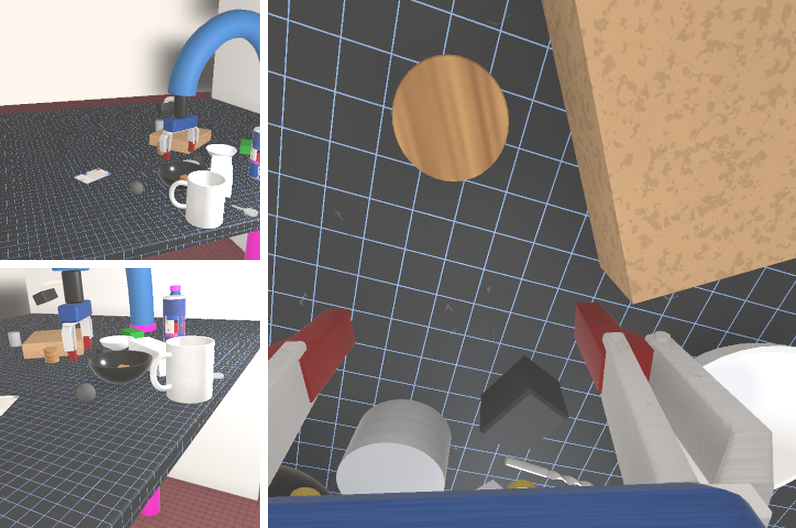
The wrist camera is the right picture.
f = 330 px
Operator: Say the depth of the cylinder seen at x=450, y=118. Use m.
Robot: 0.092 m
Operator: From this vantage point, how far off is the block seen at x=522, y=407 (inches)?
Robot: 5.5 in
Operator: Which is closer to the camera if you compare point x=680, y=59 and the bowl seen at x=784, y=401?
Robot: point x=680, y=59
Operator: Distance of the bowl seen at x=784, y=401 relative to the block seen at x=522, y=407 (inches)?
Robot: 5.4 in
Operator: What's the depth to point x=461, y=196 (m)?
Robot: 0.132 m
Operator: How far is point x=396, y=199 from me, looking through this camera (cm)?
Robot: 12.9 cm
